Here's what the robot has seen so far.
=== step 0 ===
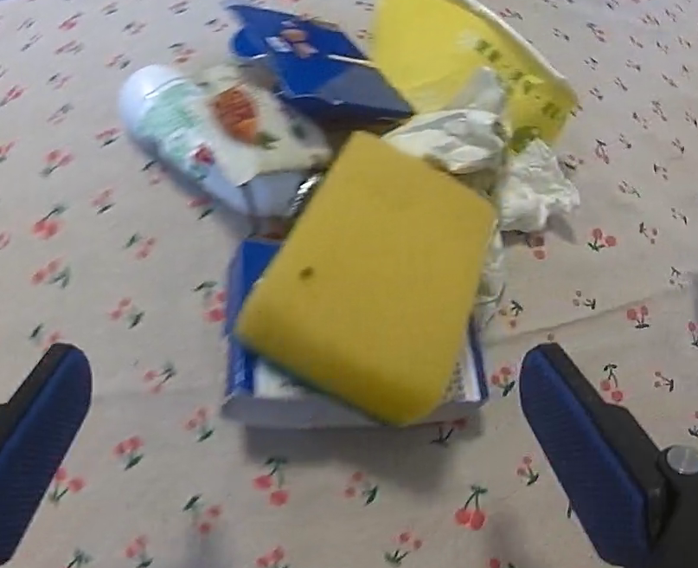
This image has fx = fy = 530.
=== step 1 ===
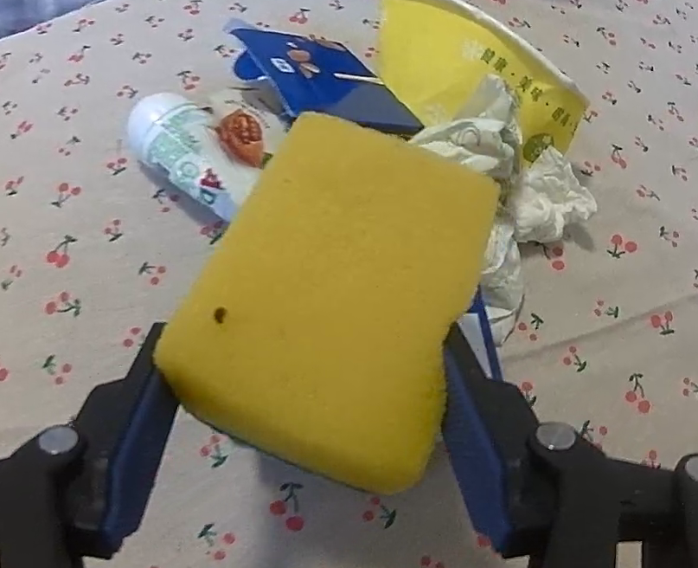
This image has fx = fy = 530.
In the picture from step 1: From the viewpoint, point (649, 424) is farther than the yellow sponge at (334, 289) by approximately 8.5 centimeters.
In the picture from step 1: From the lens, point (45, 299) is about 21.3 centimeters away.
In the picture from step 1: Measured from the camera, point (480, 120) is 19.6 centimeters away.
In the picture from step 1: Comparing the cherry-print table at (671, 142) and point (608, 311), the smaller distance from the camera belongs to point (608, 311).
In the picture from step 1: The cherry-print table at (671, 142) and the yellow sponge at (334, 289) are 28.4 centimeters apart.
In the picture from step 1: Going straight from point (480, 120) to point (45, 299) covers 20.2 centimeters.
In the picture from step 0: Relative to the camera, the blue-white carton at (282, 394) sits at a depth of 15.5 centimeters.
